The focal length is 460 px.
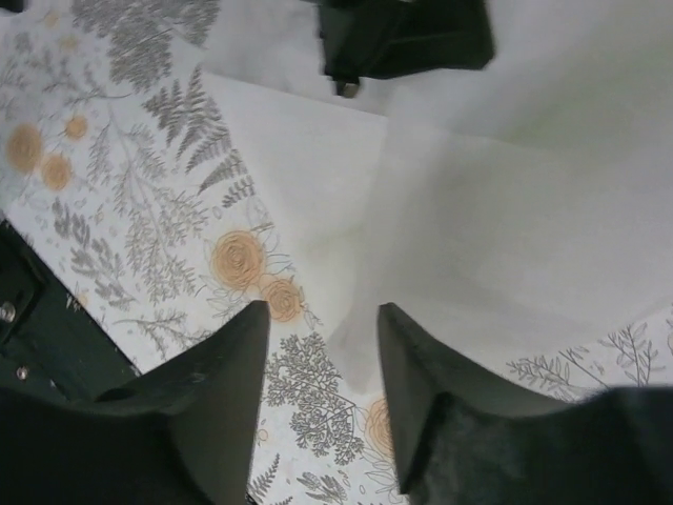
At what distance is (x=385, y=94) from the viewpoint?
27.6 centimetres

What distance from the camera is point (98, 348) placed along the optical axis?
0.336 m

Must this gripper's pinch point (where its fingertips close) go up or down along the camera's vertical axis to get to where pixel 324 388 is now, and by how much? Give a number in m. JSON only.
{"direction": "down", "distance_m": 0.066}

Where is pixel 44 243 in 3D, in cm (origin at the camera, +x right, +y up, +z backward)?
(-23.2, 0.7, -35.3)

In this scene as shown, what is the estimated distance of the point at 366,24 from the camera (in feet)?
0.576

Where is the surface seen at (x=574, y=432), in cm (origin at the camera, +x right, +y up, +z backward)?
(1.8, -1.4, -3.4)

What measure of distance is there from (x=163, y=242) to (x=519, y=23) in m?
0.264

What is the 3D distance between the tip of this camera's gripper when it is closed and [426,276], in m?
0.132

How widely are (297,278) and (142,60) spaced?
7.84 inches

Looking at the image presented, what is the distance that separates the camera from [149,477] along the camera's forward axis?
0.053 m

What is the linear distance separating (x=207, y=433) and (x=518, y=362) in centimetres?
22.6

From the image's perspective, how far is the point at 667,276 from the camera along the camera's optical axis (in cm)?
23.3

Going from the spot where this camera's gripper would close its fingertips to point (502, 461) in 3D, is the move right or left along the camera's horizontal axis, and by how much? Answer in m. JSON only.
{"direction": "right", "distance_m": 0.022}

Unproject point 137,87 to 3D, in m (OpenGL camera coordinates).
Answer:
(-0.146, 0.121, -0.329)

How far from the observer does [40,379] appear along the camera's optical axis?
1.138 ft

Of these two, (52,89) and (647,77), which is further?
(52,89)

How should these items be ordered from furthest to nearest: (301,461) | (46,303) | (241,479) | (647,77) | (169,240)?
(46,303)
(169,240)
(301,461)
(647,77)
(241,479)

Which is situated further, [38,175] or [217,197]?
[38,175]

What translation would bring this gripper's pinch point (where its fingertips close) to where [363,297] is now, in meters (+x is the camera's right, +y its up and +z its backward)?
(0.021, -0.007, -0.129)

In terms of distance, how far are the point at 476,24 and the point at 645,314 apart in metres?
0.168

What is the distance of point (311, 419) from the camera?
0.287 metres

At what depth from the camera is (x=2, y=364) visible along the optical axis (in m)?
0.359

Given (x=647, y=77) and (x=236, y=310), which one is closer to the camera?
(x=647, y=77)

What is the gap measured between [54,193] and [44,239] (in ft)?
0.124

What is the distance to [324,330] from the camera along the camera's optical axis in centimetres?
28.5

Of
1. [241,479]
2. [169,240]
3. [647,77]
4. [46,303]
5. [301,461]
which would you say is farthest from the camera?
[46,303]

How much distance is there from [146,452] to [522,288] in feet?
0.780
